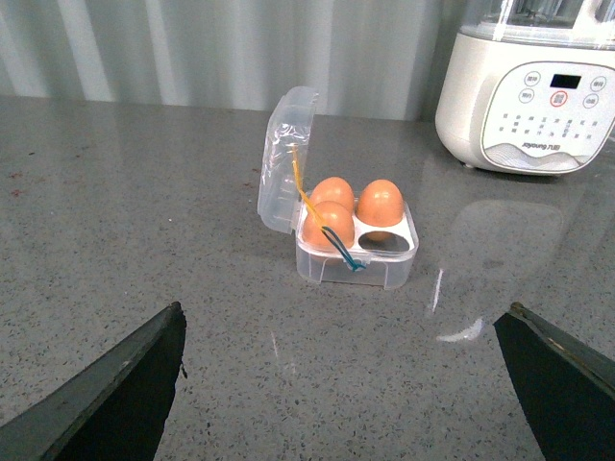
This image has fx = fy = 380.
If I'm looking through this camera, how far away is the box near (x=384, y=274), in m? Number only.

0.308

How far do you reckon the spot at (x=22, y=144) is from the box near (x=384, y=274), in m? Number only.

0.571

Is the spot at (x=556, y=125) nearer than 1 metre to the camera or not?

yes

